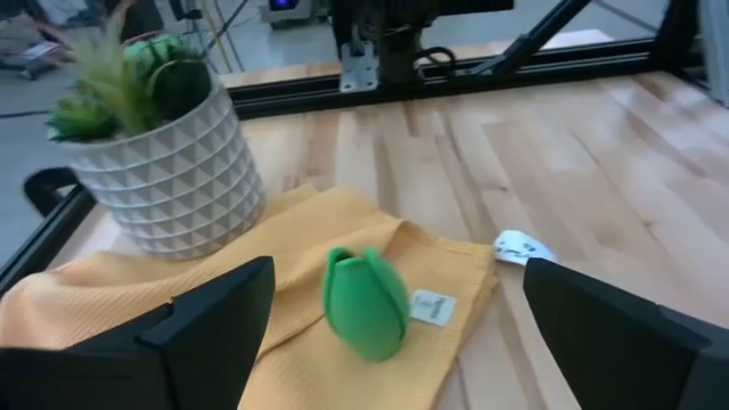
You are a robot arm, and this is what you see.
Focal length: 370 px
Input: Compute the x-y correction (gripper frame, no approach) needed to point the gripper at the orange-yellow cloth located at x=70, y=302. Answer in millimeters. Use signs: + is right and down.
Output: -213, 89
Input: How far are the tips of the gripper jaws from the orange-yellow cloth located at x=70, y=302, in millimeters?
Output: 257
